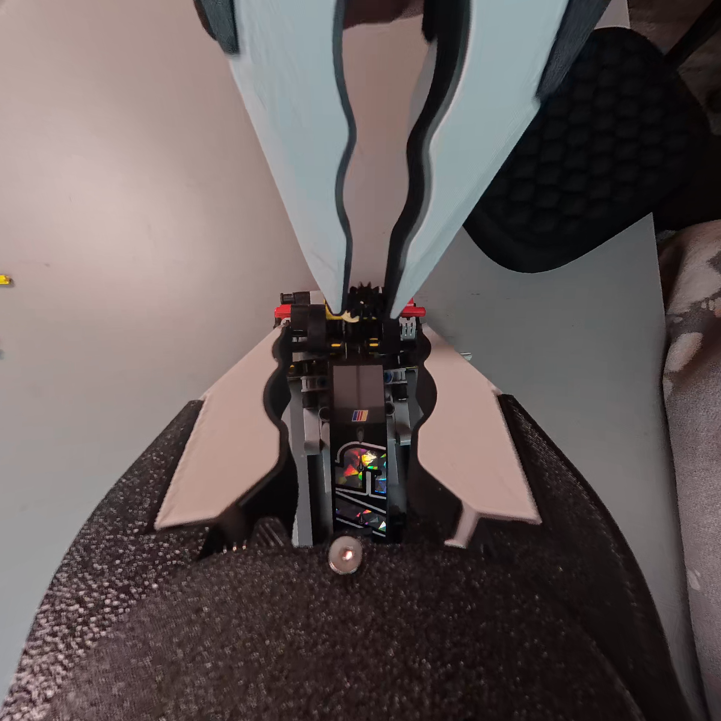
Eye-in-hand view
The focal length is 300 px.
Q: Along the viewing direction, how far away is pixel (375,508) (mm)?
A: 125 millimetres.
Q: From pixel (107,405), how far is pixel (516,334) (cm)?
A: 24.6 centimetres.
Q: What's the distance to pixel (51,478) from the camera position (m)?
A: 0.162 metres.
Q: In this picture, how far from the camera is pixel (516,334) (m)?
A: 0.193 metres.
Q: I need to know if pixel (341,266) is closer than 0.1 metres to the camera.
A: Yes.
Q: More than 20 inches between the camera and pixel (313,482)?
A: No.
